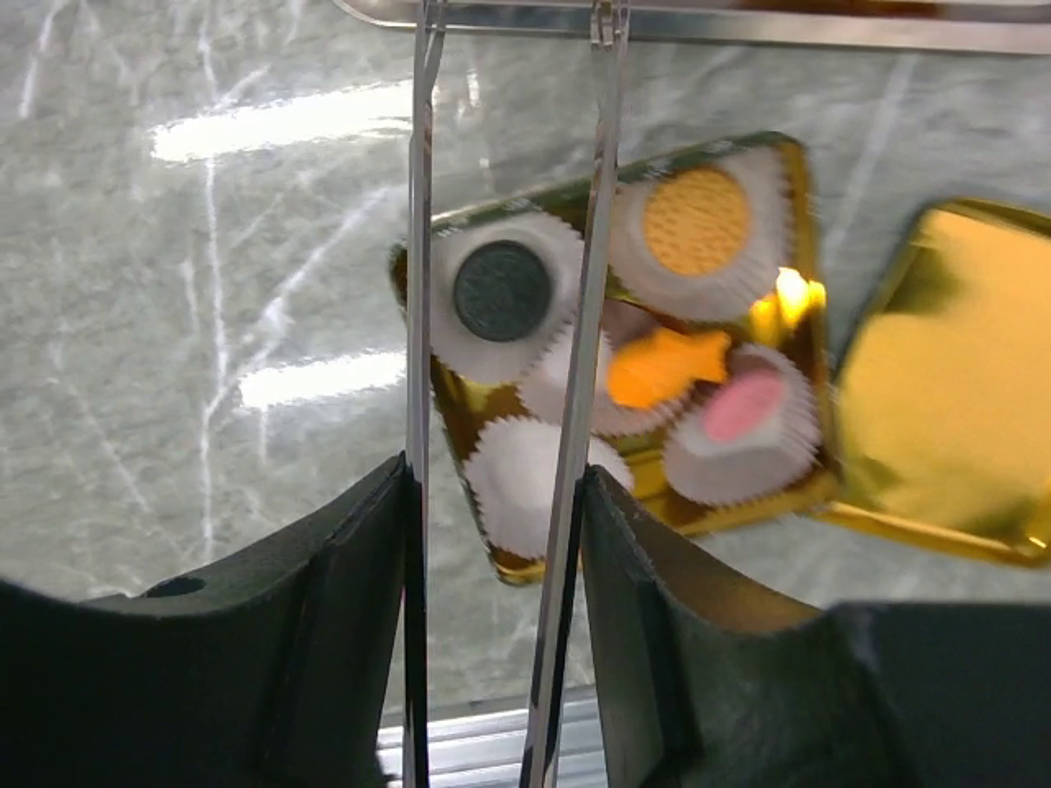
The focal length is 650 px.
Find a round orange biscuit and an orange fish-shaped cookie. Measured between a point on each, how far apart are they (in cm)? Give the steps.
Round orange biscuit: at (695, 217), depth ~ 28.3 cm
Orange fish-shaped cookie: at (654, 368), depth ~ 29.2 cm
Difference across the image ~ 6.8 cm
Depth difference = 29.2 - 28.3 = 0.9 cm
Straight-line distance = sqrt(difference across the image**2 + depth difference**2) = sqrt(6.8**2 + 0.9**2) = 6.9 cm
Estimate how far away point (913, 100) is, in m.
0.286
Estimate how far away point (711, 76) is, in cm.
27.9
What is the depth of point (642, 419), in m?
0.310
